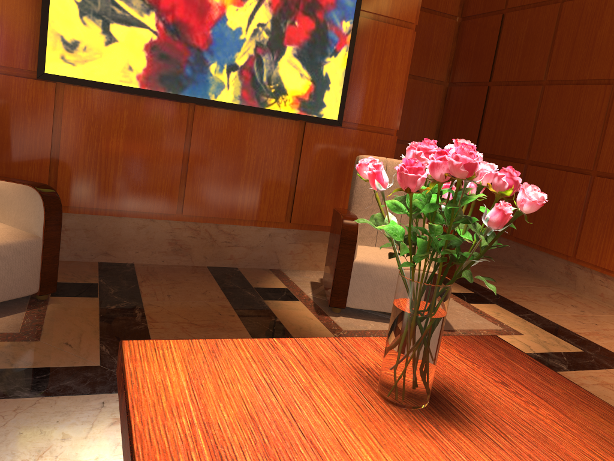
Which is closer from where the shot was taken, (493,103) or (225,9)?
(225,9)

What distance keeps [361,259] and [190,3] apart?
6.29 feet

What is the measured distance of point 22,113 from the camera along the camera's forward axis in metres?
3.18

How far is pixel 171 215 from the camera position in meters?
3.65

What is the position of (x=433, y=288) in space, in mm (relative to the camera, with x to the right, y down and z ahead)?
(265, 166, 1117)

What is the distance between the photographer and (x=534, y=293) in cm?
452

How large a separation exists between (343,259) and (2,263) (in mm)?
1788

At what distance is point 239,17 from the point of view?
3460mm

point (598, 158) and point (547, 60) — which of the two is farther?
point (547, 60)

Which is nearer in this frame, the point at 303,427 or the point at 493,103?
the point at 303,427

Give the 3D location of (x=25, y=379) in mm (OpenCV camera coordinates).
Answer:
(-1074, 647, 2027)

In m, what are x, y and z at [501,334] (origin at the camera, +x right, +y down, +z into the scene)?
(1.23, 0.79, 3.37)

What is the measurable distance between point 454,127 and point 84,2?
466 cm

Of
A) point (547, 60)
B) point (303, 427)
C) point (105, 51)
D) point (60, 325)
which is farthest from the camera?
point (547, 60)

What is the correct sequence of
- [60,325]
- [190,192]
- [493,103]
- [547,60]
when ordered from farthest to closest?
[493,103] → [547,60] → [190,192] → [60,325]

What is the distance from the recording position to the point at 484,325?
348 cm

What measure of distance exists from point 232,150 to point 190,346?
2.50m

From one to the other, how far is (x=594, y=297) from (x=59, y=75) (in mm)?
4545

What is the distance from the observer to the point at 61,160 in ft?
10.9

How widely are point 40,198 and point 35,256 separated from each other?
0.96 ft

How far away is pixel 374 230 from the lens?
11.7 feet

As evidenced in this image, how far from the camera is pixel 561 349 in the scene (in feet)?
10.7

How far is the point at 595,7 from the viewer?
4838mm
